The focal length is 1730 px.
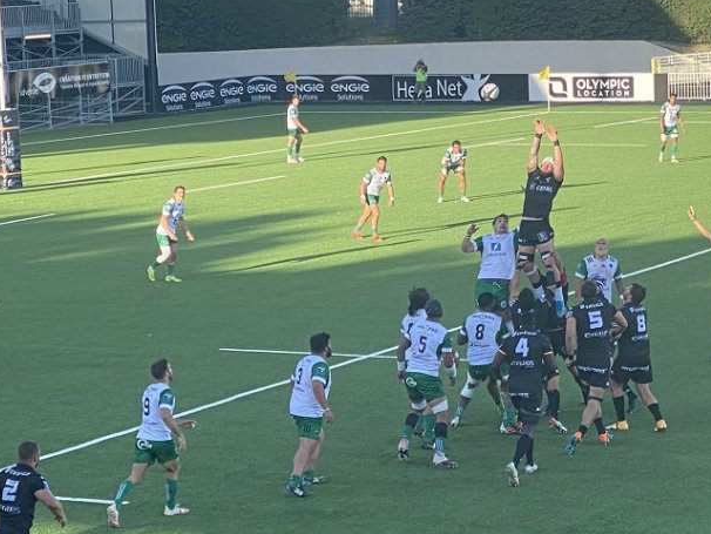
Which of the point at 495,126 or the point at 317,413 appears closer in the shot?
the point at 317,413

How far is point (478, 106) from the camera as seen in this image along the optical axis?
2876 inches

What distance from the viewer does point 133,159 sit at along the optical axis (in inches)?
2097

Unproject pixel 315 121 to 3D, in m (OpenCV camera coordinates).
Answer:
(-1.56, -5.60, 66.81)

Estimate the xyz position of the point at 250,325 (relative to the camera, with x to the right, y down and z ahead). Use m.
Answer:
(-1.66, 0.93, 27.33)

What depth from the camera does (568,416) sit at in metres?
21.1

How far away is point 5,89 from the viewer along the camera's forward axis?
4731 centimetres

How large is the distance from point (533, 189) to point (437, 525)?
42.8 feet

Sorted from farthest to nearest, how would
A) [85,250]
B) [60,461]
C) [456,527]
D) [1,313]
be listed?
[85,250] > [1,313] > [60,461] > [456,527]

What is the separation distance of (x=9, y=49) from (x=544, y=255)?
45755 millimetres

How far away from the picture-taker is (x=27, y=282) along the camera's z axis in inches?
1259

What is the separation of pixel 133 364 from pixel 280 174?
935 inches

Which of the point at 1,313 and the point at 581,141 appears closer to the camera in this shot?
the point at 1,313

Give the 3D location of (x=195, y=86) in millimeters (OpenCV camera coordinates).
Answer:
(-6786, -7651, 73620)

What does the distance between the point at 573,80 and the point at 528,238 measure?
4500cm

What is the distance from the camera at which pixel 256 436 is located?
806 inches

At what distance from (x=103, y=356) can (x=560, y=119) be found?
4155cm

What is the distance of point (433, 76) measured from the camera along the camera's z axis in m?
75.2

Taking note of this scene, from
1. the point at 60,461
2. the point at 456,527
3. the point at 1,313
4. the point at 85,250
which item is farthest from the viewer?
the point at 85,250

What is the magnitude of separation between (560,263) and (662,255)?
556 centimetres

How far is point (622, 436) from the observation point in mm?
19950

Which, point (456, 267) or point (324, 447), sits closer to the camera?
point (324, 447)

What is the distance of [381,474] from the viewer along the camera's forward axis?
18572 millimetres
